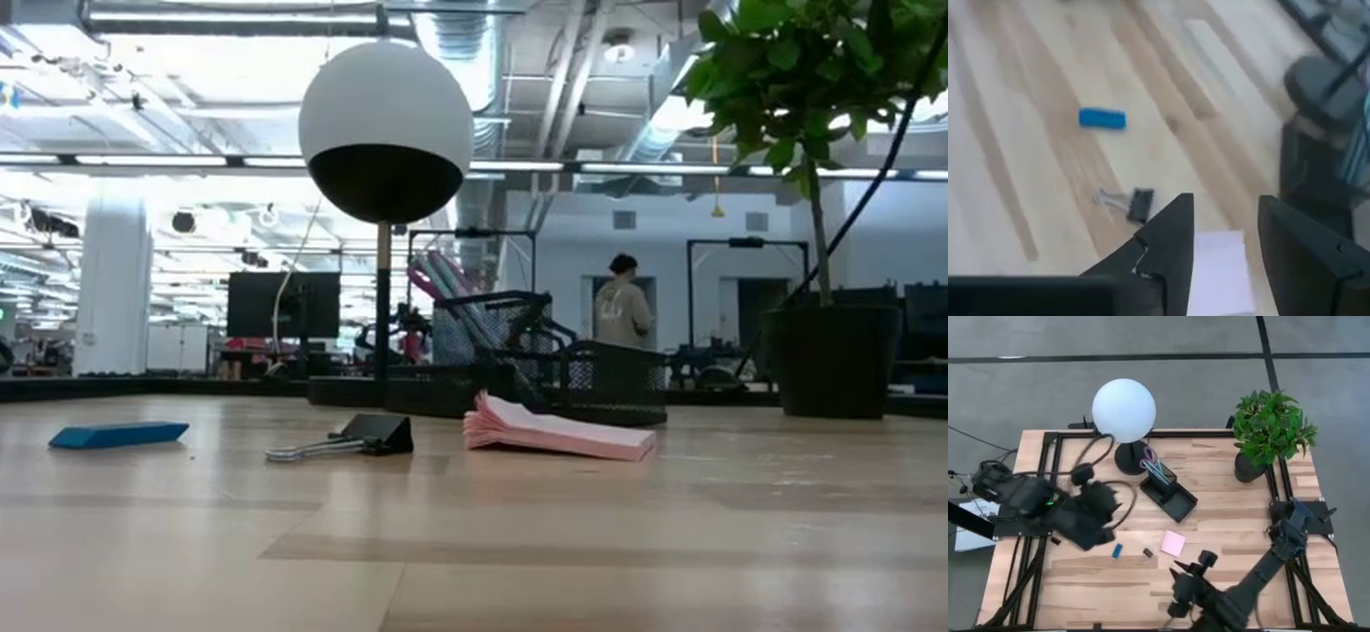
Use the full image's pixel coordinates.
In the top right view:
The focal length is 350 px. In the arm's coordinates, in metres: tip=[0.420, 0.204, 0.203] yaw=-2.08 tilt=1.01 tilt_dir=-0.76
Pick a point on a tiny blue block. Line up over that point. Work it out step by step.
Tiny blue block: at (1103, 119)
Where the gripper would land: (1107, 315)
Gap right in the image: about -0.034 m
Gap up in the image: about 0.194 m
Image right, in the arm's axes = (cos(yaw), sin(yaw)) = (cos(-2.08), sin(-2.08)) = (-0.487, -0.873)
Image up, in the arm's axes = (-sin(yaw), cos(yaw)) = (0.873, -0.487)
Move = gap right * image right + gap up * image up = -0.034 * (-0.487, -0.873) + 0.194 * (0.873, -0.487) = (0.186, -0.065) m
New position = tip + move = (0.420, 0.204) + (0.186, -0.065) = (0.606, 0.139) m
Length of the move = sqrt(0.186^2 + (-0.065)^2) = 0.197 m
Lined up already (within 0.02 m)? 0.197 >= 0.02, so no
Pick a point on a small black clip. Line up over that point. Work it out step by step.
Small black clip: at (1134, 203)
Where the gripper would land: (1107, 315)
Gap right in the image: about 0.011 m
Gap up in the image: about 0.100 m
Image right, in the arm's axes = (cos(yaw), sin(yaw)) = (cos(-2.08), sin(-2.08)) = (-0.487, -0.873)
Image up, in the arm's axes = (-sin(yaw), cos(yaw)) = (0.873, -0.487)
Move = gap right * image right + gap up * image up = 0.011 * (-0.487, -0.873) + 0.100 * (0.873, -0.487) = (0.082, -0.058) m
New position = tip + move = (0.420, 0.204) + (0.082, -0.058) = (0.502, 0.146) m
Length of the move = sqrt(0.082^2 + (-0.058)^2) = 0.100 m
Lined up already (within 0.02 m)? 0.100 >= 0.02, so no
